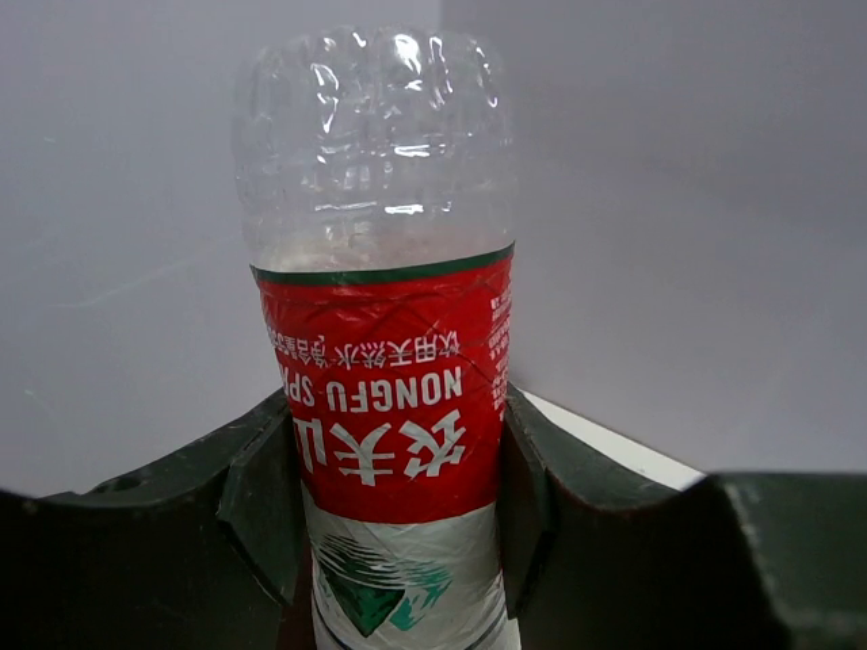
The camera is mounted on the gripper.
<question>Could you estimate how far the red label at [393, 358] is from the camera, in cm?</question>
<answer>Approximately 9.2 centimeters</answer>
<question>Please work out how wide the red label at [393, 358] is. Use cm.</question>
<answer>Approximately 4.3 centimeters</answer>
